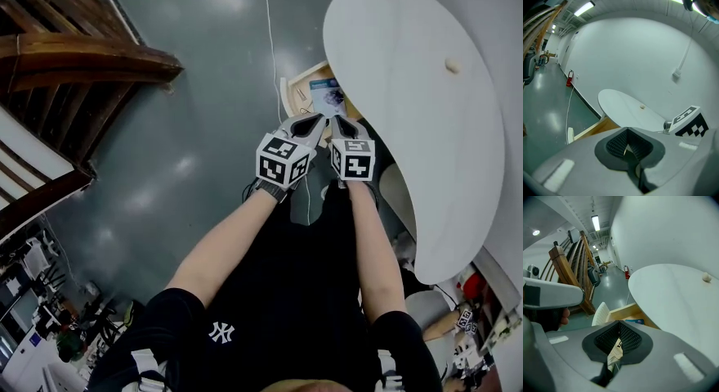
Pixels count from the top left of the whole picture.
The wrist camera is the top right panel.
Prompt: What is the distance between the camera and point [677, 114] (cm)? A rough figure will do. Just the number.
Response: 55

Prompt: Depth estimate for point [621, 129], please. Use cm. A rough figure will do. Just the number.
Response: 10

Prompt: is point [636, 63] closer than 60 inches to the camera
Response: Yes

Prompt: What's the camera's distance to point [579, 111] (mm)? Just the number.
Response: 1028

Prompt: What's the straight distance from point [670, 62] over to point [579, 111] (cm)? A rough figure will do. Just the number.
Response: 168

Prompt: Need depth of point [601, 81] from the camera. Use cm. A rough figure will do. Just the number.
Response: 95

